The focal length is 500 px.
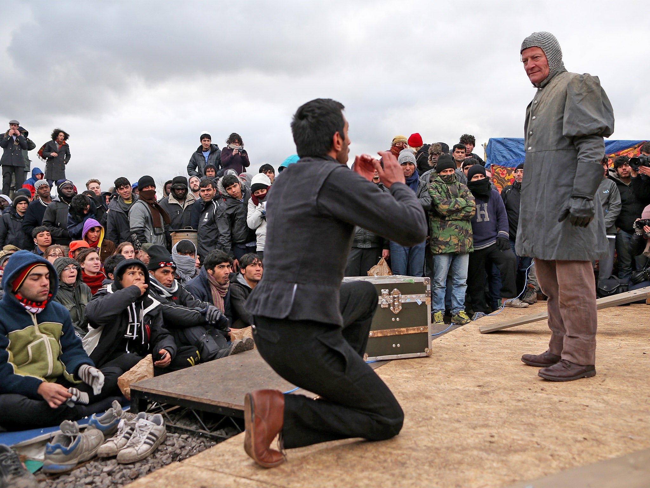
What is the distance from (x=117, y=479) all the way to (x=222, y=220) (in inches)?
186

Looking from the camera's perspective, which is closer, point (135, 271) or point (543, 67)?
point (543, 67)

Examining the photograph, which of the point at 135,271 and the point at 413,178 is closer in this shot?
the point at 135,271

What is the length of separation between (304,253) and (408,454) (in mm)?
948

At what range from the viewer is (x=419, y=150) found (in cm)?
896

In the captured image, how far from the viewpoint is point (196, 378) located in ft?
11.6

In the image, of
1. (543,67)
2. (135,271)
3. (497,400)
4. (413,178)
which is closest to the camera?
(497,400)

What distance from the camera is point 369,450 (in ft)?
7.00

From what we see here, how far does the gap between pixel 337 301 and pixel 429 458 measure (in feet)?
2.44

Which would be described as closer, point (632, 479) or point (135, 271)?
point (632, 479)

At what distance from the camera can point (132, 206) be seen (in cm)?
725

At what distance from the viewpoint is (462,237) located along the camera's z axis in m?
6.39

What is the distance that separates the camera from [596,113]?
310 cm

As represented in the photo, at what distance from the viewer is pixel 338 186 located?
6.57ft

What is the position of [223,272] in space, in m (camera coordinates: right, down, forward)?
(-1.09, 0.30, 5.30)

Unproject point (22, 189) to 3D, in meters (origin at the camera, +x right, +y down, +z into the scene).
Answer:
(-6.08, -1.09, 9.98)

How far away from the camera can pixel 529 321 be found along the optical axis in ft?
15.9

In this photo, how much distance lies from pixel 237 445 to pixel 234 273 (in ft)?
12.7

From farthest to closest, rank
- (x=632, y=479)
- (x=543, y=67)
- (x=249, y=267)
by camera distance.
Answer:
(x=249, y=267) → (x=543, y=67) → (x=632, y=479)

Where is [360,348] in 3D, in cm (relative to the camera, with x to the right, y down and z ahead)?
(17, 51, 241)

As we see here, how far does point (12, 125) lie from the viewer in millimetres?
12305

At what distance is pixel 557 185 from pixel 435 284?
11.1 ft

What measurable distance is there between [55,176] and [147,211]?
6172 millimetres
